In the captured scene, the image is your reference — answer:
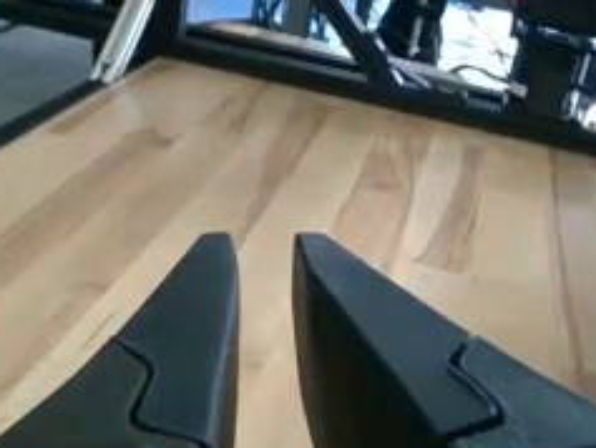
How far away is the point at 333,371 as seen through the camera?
95mm

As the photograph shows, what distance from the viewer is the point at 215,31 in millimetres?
834

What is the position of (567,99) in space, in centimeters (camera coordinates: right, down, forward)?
(23.4, -11.2, 74.5)

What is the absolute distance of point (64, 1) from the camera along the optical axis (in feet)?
2.776

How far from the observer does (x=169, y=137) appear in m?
0.619

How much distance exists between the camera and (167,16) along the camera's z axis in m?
0.787

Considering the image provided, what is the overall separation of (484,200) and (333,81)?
227 mm

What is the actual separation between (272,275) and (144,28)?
41.1 centimetres

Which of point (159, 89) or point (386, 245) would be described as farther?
point (159, 89)

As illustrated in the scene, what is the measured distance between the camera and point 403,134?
71.5cm

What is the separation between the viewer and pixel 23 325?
380 millimetres

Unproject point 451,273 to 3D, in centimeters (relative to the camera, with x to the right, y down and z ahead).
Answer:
(8.9, 2.8, 50.6)

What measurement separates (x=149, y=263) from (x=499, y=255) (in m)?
0.225

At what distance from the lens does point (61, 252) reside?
0.442 meters

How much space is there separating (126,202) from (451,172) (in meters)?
0.268

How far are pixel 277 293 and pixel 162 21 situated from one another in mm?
429

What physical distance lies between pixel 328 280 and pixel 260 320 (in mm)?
331

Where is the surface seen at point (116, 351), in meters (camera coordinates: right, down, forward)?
(-0.017, 0.011, 0.074)

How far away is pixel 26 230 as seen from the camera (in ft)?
1.499
